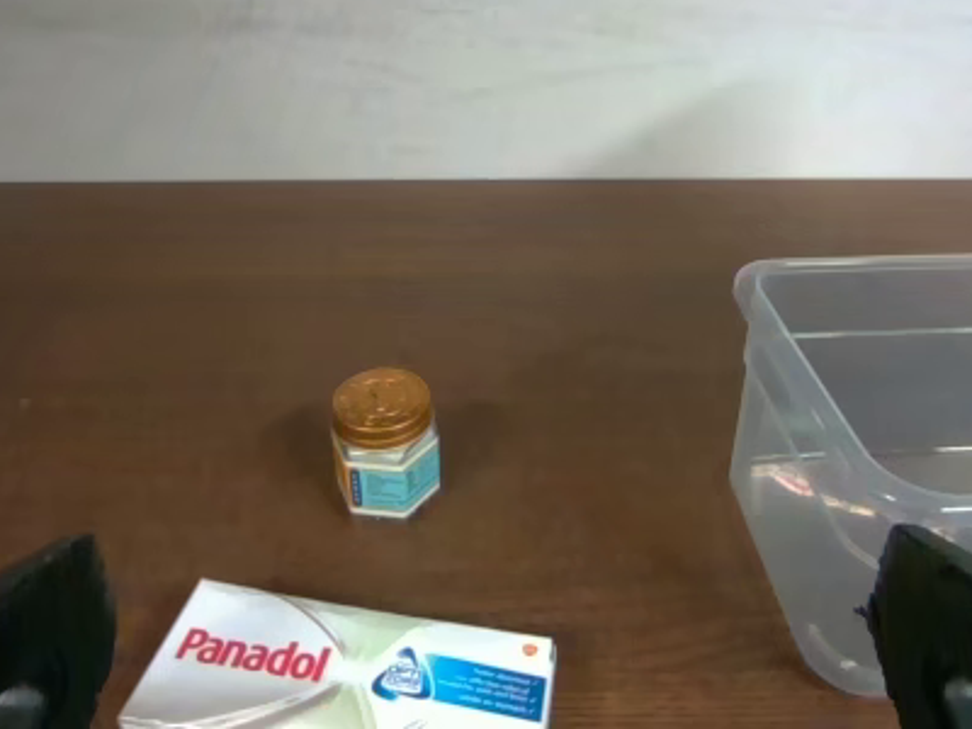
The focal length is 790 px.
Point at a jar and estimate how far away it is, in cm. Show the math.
Location: (382, 402)
Edge pixels: (386, 368), (386, 516)
Size in the image = 516 - 368 = 148 px
Real size ~ 6.0 cm
Depth = focal length * real size / size in the image = 790 * 6.0 / 148 = 32.0 cm
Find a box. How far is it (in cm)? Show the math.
Location: (273, 659)
Edge pixels: (156, 654), (552, 654)
Size in the image = 552 - 156 = 396 px
Real size ~ 12.2 cm
Depth = focal length * real size / size in the image = 790 * 12.2 / 396 = 24.3 cm
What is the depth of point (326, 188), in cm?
61.3
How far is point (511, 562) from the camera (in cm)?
30.6
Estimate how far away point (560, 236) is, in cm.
54.6
